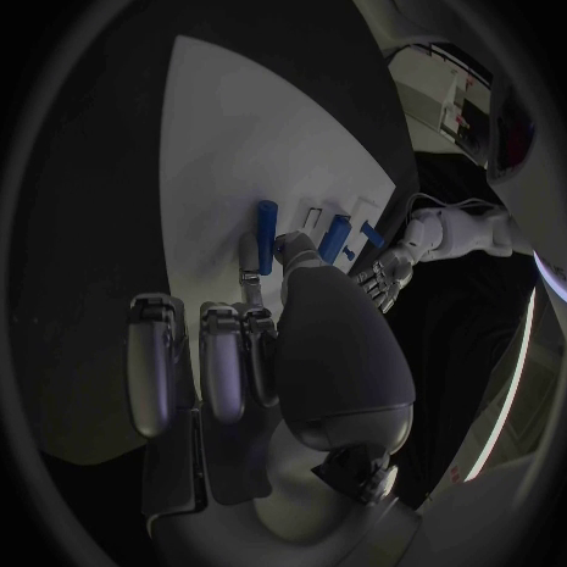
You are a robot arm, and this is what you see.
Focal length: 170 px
[request] If I'm looking through this camera, how far away is the spot at pixel 167,181? Reply in plain English.
[reply] Around 0.072 meters.
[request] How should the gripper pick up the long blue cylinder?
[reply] Close the fingers gently around its middle from both sides so it doesn't roll away.
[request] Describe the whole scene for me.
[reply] A robot hand with grey and black fingers reaches over a pale table in a dimly lit room. Several blue parts sit on the table, some of them by pale pieces, and a second robot hand rests nearby on the right. The view is rounded and dark at the edges, as if seen through a wide-angle lens.
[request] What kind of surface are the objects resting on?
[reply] They are on a pale, flat tabletop with dark areas around it.
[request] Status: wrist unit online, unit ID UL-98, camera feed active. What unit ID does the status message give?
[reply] UL-98
[request] camera to the small blue peg at 267,218 distance pls
Reply in plain English.
[reply] Approximately 0.117 meters.
[request] How far from the spot at pixel 394,174 is the small blue peg at 267,218? Reply in plain English.
[reply] Around 0.305 meters, point to point.
